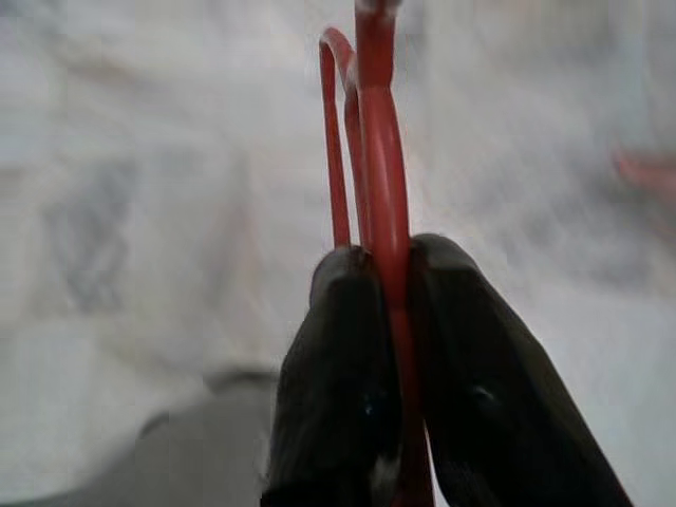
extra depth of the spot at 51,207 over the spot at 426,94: 4.1 inches
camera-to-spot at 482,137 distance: 24.3 inches
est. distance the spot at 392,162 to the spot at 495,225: 22.1 inches
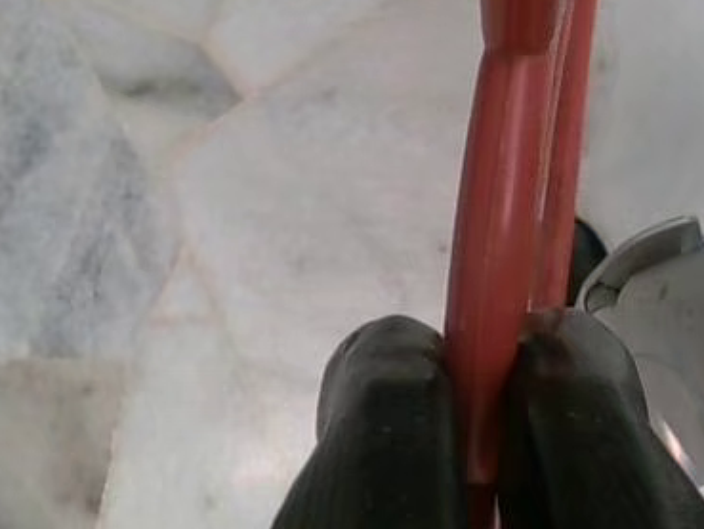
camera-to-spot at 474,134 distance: 3.3 inches
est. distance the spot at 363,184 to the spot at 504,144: 22.4 inches
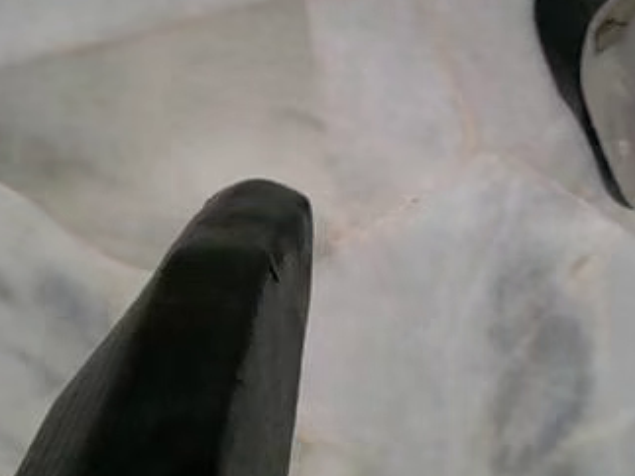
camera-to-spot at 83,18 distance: 26.8 inches
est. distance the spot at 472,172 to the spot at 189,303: 22.7 inches
